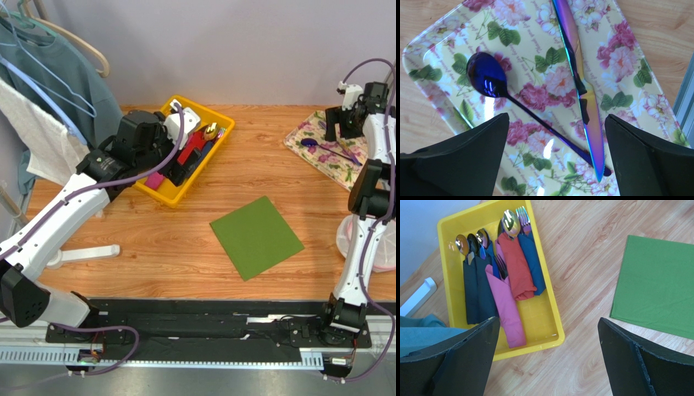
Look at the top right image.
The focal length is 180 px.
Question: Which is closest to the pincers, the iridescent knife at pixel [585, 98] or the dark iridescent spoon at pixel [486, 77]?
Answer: iridescent knife

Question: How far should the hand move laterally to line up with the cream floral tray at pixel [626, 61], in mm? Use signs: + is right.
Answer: 75

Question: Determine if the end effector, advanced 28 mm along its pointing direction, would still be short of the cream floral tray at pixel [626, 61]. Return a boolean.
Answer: True

